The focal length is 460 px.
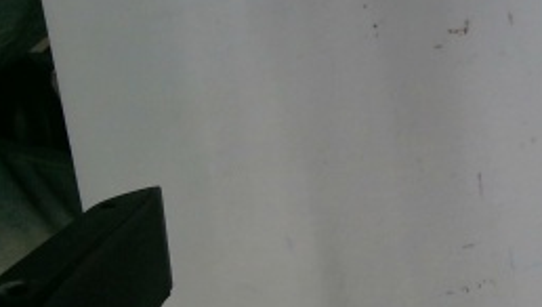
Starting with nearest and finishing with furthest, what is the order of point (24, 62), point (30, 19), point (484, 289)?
1. point (484, 289)
2. point (30, 19)
3. point (24, 62)

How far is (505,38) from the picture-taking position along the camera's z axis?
0.899 ft

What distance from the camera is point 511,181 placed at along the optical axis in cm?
27.2

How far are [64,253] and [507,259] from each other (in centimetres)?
27.3

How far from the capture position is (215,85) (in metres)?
0.278

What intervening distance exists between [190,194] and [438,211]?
15.1 cm

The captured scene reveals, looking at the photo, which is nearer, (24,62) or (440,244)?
(440,244)

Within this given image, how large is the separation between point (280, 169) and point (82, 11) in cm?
14.3

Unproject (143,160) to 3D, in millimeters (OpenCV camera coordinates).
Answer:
(-72, 5, 278)

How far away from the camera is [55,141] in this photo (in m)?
0.533

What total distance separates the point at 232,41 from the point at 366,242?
14.5 cm

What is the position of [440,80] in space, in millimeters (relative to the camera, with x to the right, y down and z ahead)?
(105, -45, 274)

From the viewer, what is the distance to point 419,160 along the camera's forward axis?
0.274 meters

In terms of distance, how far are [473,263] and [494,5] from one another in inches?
6.46

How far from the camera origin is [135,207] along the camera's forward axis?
0.088 metres

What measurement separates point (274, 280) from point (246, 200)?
0.167ft

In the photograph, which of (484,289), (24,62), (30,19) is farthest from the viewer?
(24,62)

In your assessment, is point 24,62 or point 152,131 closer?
point 152,131

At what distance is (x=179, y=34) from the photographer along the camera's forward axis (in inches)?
10.99

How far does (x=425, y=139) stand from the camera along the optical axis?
274 mm

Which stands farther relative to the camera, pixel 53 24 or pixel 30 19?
pixel 30 19

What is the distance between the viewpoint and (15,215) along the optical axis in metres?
0.414

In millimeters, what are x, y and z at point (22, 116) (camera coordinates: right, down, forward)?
(-258, -37, 523)
